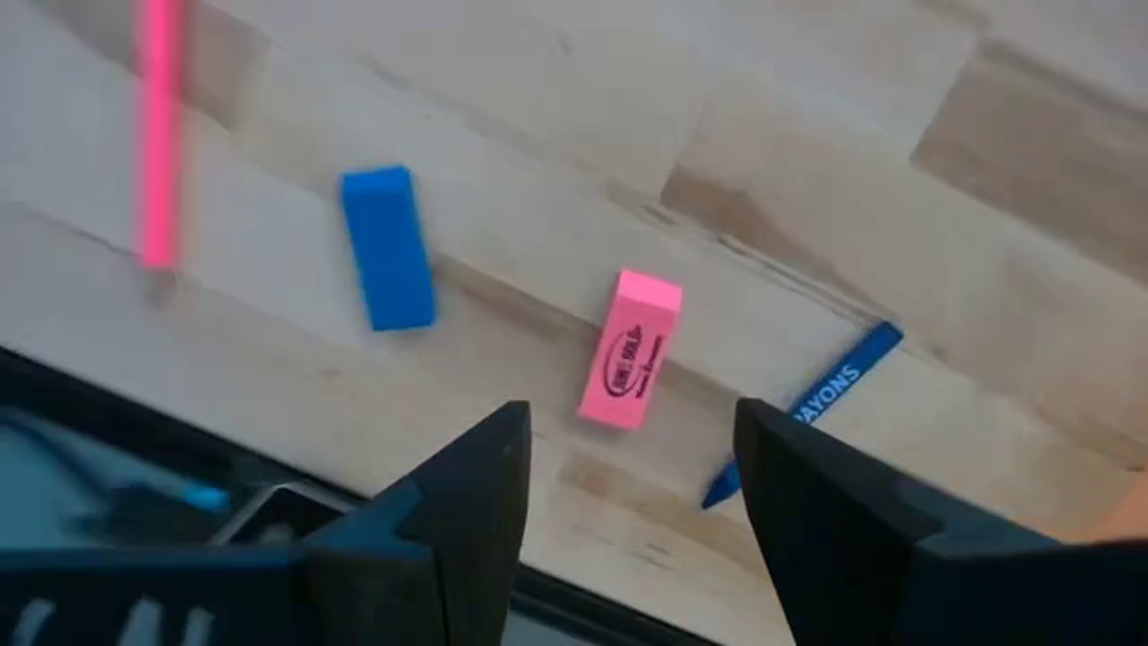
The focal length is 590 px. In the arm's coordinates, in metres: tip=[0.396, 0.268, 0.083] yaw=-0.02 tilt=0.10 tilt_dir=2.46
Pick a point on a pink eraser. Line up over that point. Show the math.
Pink eraser: pixel (648, 296)
Spot straight below the gripper: (640, 311)
Error right in the picture ≈ 0.003 m
Error up in the picture ≈ 0.005 m
Picture right, in the arm's axes = (cos(yaw), sin(yaw)) = (cos(-0.02), sin(-0.02)) = (1.000, -0.020)
Picture up, in the arm's axes = (-sin(yaw), cos(yaw)) = (0.020, 1.000)
Move = error right × picture right + error up × picture up = 0.003 × (1.000, -0.020) + 0.005 × (0.020, 1.000) = (0.003, 0.005) m
New position = tip + move = (0.396, 0.268) + (0.003, 0.005) = (0.399, 0.273) m
Length of the move = √(0.003² + 0.005²) = 0.006 m
Lined up before the move (within 0.02 m)? 0.006 < 0.02, so yes
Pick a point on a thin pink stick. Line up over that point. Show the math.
Thin pink stick: pixel (165, 81)
Spot straight below the gripper: (640, 311)
Error right in the picture ≈ -0.145 m
Error up in the picture ≈ 0.069 m
Picture right, in the arm's axes = (cos(yaw), sin(yaw)) = (cos(-0.02), sin(-0.02)) = (1.000, -0.020)
Picture up, in the arm's axes = (-sin(yaw), cos(yaw)) = (0.020, 1.000)
Move = error right × picture right + error up × picture up = -0.145 × (1.000, -0.020) + 0.069 × (0.020, 1.000) = (-0.144, 0.072) m
New position = tip + move = (0.396, 0.268) + (-0.144, 0.072) = (0.252, 0.340) m
Length of the move = √((-0.144)² + 0.072²) = 0.161 m
Lined up before the move (within 0.02 m)? 0.161 ≥ 0.02, so no
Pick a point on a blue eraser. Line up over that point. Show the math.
Blue eraser: pixel (381, 209)
Spot straight below the gripper: (640, 311)
Error right in the picture ≈ -0.081 m
Error up in the picture ≈ 0.031 m
Picture right, in the arm's axes = (cos(yaw), sin(yaw)) = (cos(-0.02), sin(-0.02)) = (1.000, -0.020)
Picture up, in the arm's axes = (-sin(yaw), cos(yaw)) = (0.020, 1.000)
Move = error right × picture right + error up × picture up = -0.081 × (1.000, -0.020) + 0.031 × (0.020, 1.000) = (-0.080, 0.033) m
New position = tip + move = (0.396, 0.268) + (-0.080, 0.033) = (0.316, 0.301) m
Length of the move = √((-0.080)² + 0.033²) = 0.087 m
Lined up before the move (within 0.02 m)? 0.087 ≥ 0.02, so no
